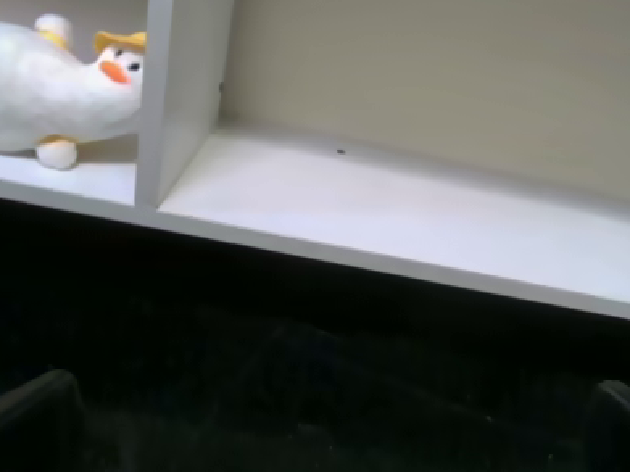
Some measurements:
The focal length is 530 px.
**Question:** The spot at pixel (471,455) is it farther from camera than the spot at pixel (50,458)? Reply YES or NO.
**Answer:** YES.

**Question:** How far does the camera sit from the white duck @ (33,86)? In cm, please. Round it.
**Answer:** 29

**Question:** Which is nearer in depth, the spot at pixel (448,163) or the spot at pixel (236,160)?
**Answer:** spot at pixel (236,160)

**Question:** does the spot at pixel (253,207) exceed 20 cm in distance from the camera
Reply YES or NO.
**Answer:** YES.

